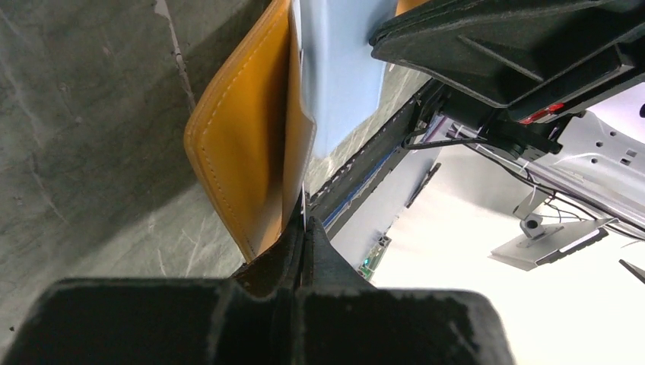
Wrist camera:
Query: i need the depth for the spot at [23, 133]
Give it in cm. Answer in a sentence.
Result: The distance between the lens and the spot at [23, 133] is 7.8 cm.
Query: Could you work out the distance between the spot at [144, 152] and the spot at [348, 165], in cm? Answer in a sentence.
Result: Going straight from the spot at [144, 152] to the spot at [348, 165] covers 20.7 cm.
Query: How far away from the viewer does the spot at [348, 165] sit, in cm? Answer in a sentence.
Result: The spot at [348, 165] has a depth from the camera of 29.8 cm.
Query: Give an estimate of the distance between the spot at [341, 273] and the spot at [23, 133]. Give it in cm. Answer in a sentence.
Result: The distance of the spot at [341, 273] from the spot at [23, 133] is about 8.4 cm.
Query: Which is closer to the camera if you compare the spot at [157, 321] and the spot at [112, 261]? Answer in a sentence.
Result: Comparing how far the spot at [157, 321] and the spot at [112, 261] are from the camera, the nearer is the spot at [157, 321].
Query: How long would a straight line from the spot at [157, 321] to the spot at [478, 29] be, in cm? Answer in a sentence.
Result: The spot at [478, 29] lies at a distance from the spot at [157, 321] of about 15.4 cm.
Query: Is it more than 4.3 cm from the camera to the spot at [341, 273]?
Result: Yes.
